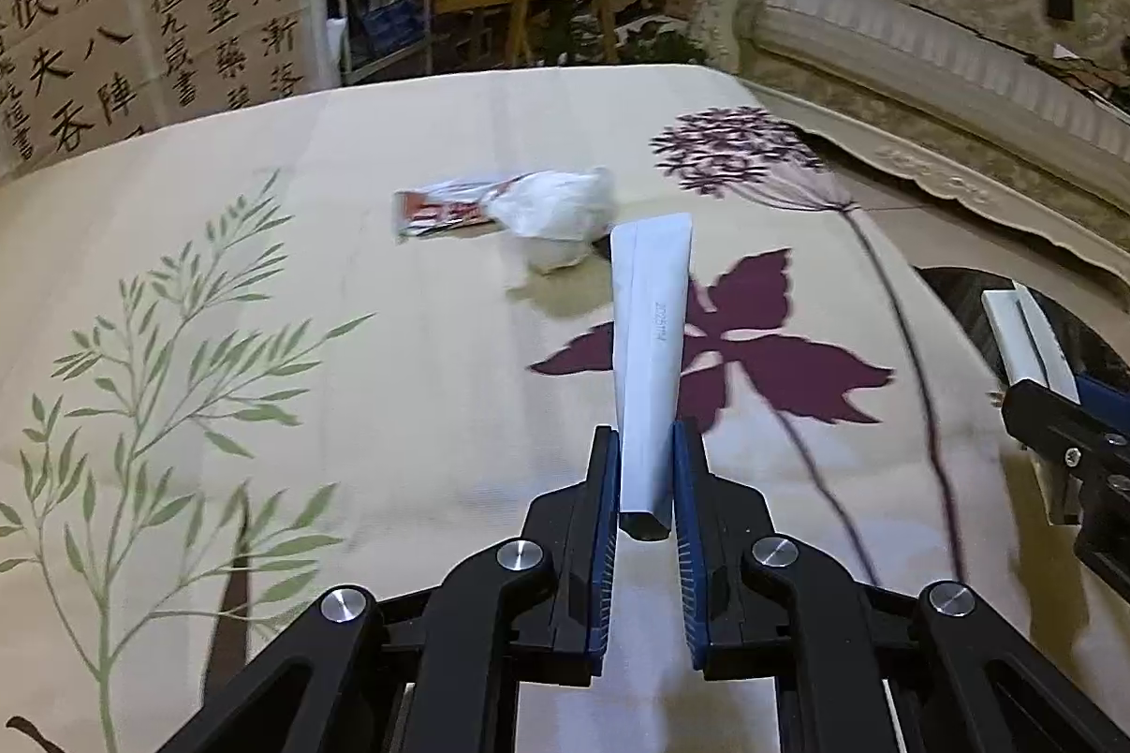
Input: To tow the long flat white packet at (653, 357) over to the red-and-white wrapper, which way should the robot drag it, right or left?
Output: left
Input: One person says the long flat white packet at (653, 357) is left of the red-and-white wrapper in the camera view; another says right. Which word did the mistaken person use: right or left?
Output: left
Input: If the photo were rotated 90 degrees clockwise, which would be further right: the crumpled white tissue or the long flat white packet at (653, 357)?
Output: the crumpled white tissue
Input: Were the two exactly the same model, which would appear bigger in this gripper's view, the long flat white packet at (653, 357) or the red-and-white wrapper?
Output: the long flat white packet
